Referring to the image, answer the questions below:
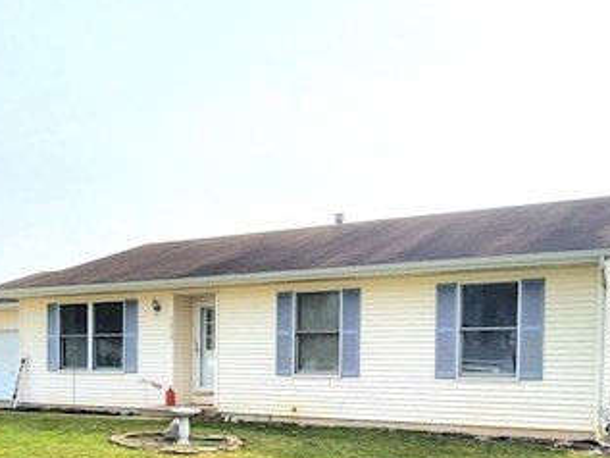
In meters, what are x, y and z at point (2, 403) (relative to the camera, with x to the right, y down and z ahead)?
(-7.44, 4.31, 15.70)

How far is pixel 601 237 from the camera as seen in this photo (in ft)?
29.1

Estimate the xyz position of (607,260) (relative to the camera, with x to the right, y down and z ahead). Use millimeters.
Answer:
(4200, 452, 8764)

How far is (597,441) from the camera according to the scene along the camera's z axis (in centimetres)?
857

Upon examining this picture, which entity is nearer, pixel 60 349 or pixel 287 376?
pixel 287 376

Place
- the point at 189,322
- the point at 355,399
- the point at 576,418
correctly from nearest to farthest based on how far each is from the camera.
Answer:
the point at 576,418 < the point at 355,399 < the point at 189,322

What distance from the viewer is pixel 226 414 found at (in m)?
11.6

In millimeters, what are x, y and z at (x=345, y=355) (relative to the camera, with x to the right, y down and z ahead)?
(678, 2108, 10528)

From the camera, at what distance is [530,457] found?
7.75 meters

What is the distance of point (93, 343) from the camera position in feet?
43.8

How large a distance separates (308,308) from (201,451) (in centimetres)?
378

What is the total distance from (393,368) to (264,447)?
2.74m

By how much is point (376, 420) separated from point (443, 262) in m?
2.83

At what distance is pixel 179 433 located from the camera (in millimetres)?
8582

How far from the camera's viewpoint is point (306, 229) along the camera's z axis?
1505 centimetres

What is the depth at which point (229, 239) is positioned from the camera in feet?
52.0

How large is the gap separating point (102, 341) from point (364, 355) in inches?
234

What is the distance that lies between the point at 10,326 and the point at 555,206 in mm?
13565

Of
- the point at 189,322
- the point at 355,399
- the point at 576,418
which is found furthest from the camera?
the point at 189,322

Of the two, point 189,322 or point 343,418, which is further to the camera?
point 189,322

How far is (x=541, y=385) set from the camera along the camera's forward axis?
8.98 m

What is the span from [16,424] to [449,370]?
7232 mm
